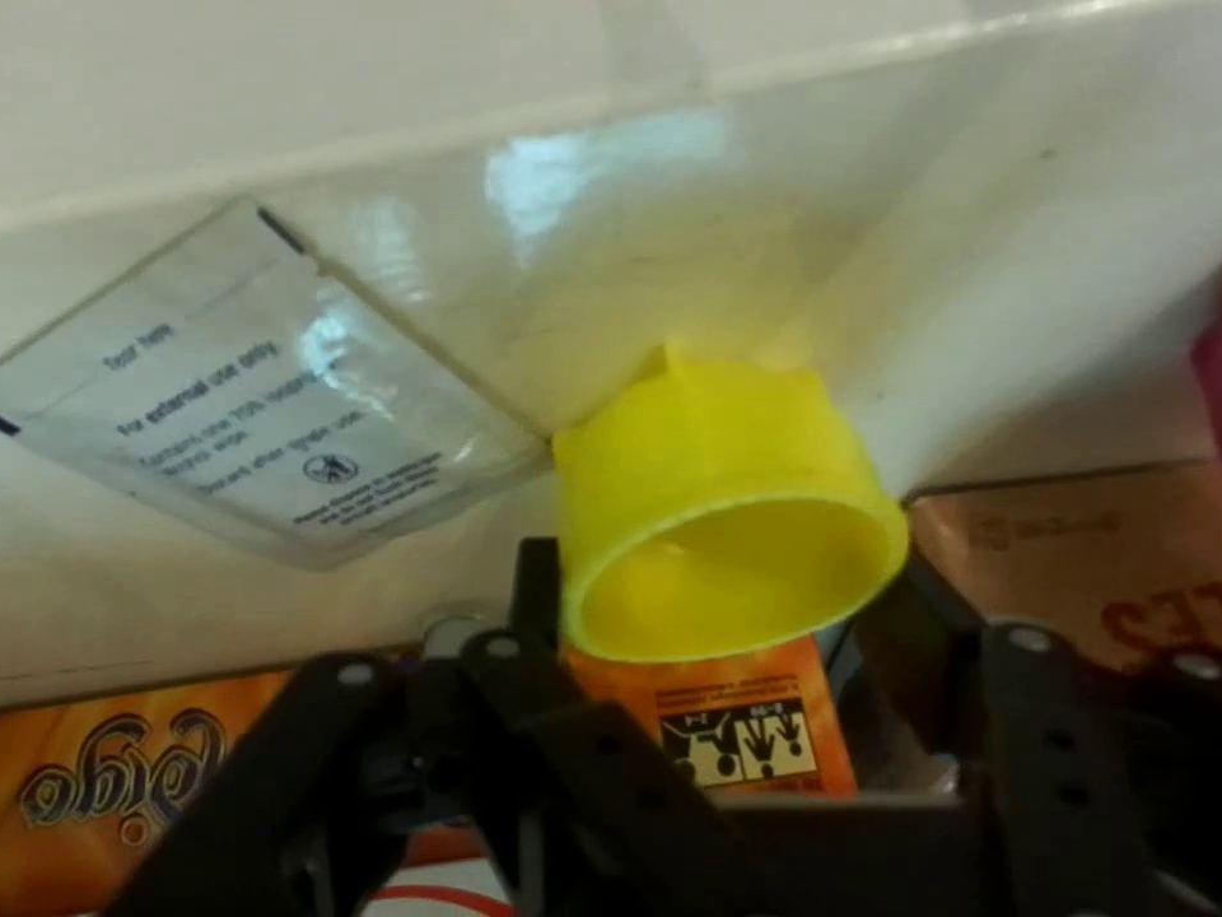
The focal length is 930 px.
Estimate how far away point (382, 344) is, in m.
0.138
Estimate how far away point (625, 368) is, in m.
0.148
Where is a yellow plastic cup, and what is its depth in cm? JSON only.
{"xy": [764, 526], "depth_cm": 16.4}
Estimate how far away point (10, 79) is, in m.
0.130
